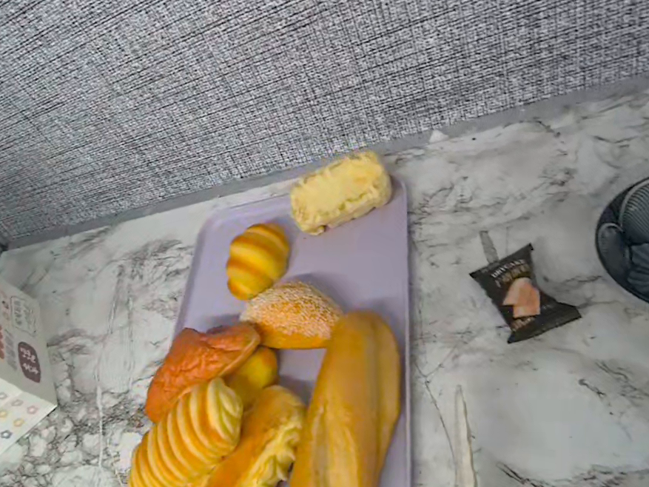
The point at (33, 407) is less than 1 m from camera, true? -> yes
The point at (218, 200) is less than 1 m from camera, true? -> yes
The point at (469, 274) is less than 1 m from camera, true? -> yes
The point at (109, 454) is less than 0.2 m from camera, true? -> no
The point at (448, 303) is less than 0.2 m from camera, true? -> no
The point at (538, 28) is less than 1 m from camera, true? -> yes
